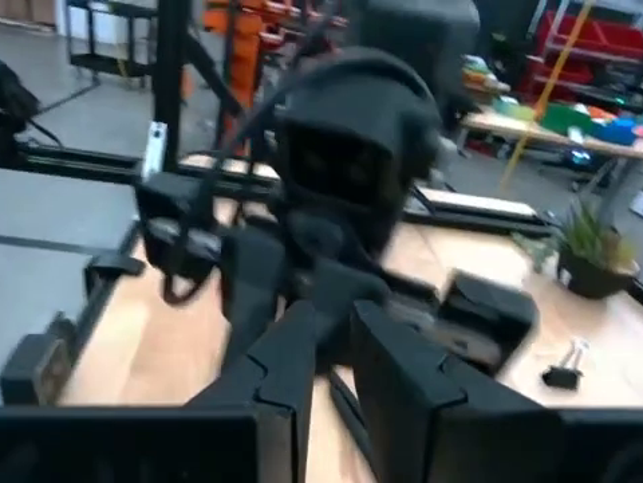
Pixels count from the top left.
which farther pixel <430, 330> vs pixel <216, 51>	Pixel <216, 51>.
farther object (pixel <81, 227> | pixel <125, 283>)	Pixel <81, 227>.
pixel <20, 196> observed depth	7.1 ft.
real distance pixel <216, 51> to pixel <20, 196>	4.4 ft.
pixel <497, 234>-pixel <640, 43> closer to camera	Pixel <497, 234>.
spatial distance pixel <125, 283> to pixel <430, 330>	1.2 ft.
